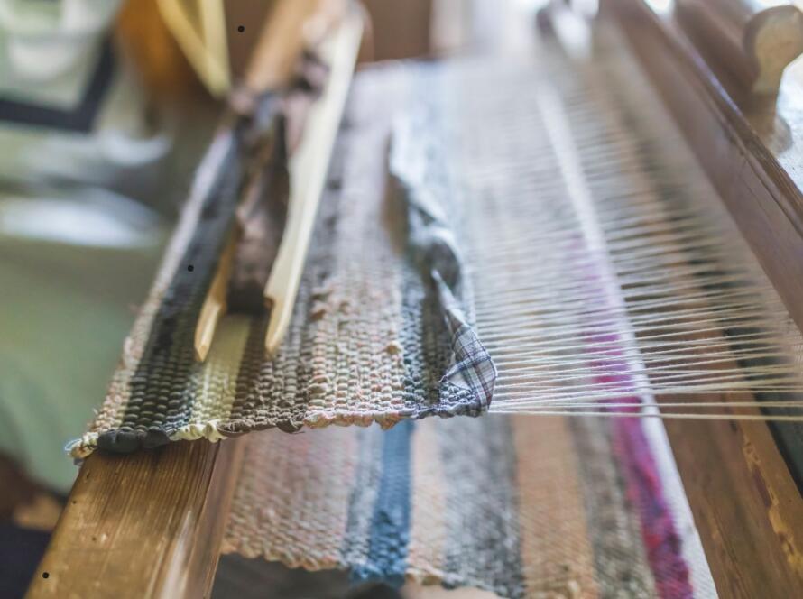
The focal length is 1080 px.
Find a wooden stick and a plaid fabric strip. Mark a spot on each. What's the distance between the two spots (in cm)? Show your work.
Wooden stick: at (310, 178), depth: about 87.5 cm
Plaid fabric strip: at (438, 244), depth: about 81.2 cm
Gap across the image: about 11.7 cm
Depth gap = 87.5 - 81.2 = 6.3 cm
Distance = sqrt(gap across the image^2 + depth gap^2) = sqrt(11.7^2 + 6.3^2) = 13.3 cm
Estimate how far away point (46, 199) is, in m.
0.96
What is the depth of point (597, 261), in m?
0.83
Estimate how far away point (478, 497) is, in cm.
84.5
